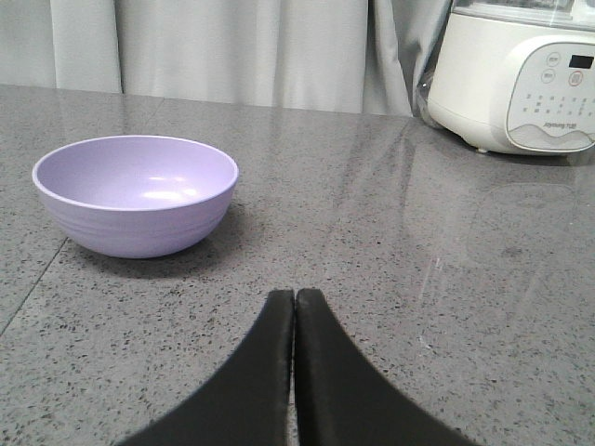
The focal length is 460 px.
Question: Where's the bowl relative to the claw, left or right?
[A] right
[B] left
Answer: [B] left

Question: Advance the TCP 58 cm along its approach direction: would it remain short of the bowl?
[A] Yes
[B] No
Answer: [B] No

